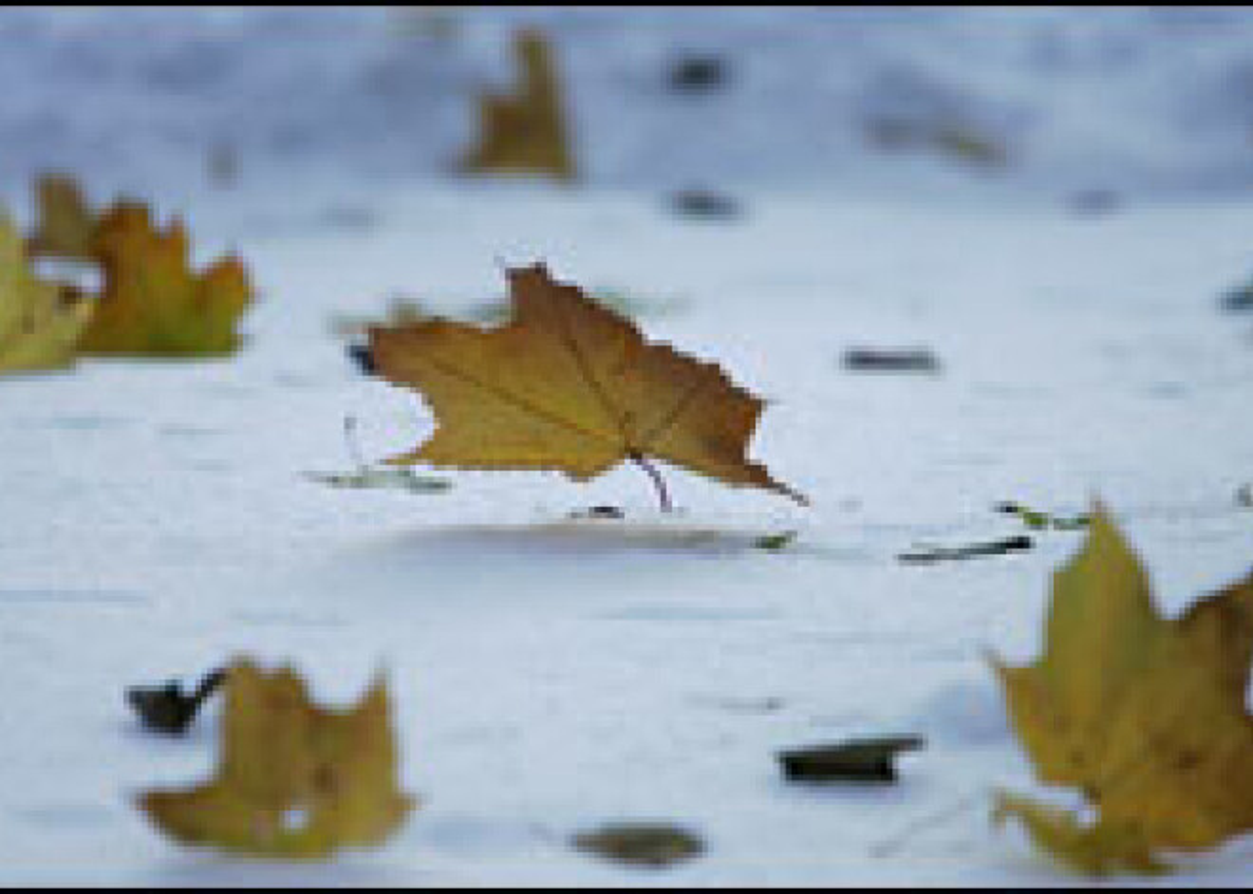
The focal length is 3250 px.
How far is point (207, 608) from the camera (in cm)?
79.6
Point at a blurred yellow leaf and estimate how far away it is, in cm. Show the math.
Position in the image: (1138, 712)
Endpoints: (1100, 507), (1145, 868)
Size in pixels = √((1145 - 1100)² + (868 - 507)²) = 364 px
Real size ≈ 7.1 cm
Depth = focal length × real size / size in pixels = 3250 × 7.1 / 364 = 63.4 cm
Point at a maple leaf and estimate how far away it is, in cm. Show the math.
Position in the image: (568, 393)
Endpoints: (371, 352), (804, 500)
Size in pixels = √((804 - 371)² + (500 - 352)²) = 458 px
Real size ≈ 11.8 cm
Depth = focal length × real size / size in pixels = 3250 × 11.8 / 458 = 83.7 cm
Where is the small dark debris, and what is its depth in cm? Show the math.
Position in the image: (849, 760)
Endpoints: (783, 769), (925, 743)
Size in pixels = √((925 - 783)² + (769 - 743)²) = 144 px
Real size ≈ 3.0 cm
Depth = focal length × real size / size in pixels = 3250 × 3.0 / 144 = 67.7 cm
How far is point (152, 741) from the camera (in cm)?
70.0
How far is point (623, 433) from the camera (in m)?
0.85
